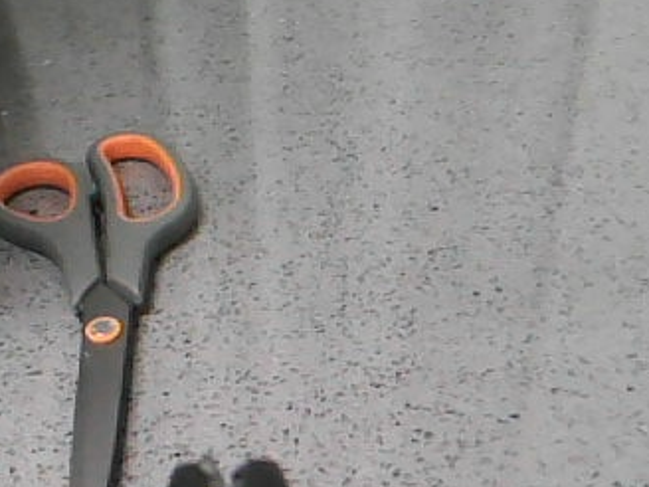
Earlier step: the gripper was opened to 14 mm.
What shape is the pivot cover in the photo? Round
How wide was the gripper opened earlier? The gripper was opened to 14 mm.
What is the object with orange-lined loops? It is a pair of scissors.
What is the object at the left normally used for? It is normally used for cutting things like paper or fabric.
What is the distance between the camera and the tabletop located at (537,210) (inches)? 14.2 inches
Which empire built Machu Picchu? The Inca Empire
